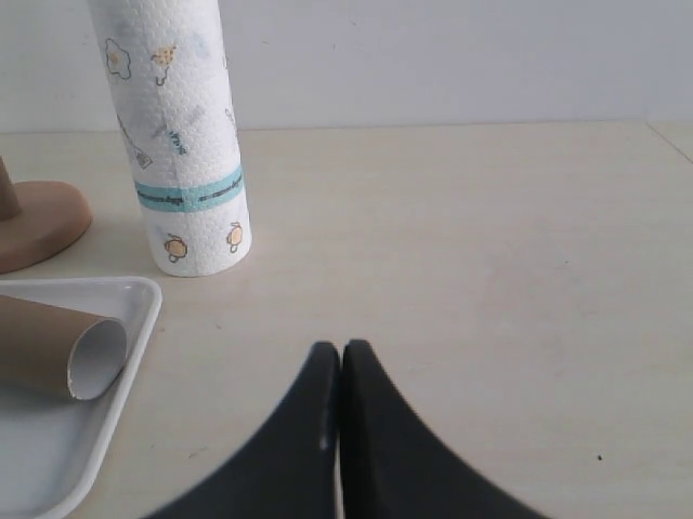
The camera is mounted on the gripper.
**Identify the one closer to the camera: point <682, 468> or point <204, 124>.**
point <682, 468>

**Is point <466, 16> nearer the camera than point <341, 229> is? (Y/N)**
N.

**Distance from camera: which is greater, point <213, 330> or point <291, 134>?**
point <291, 134>

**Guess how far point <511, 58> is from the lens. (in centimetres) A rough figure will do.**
61

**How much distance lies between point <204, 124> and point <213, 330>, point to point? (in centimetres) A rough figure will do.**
14

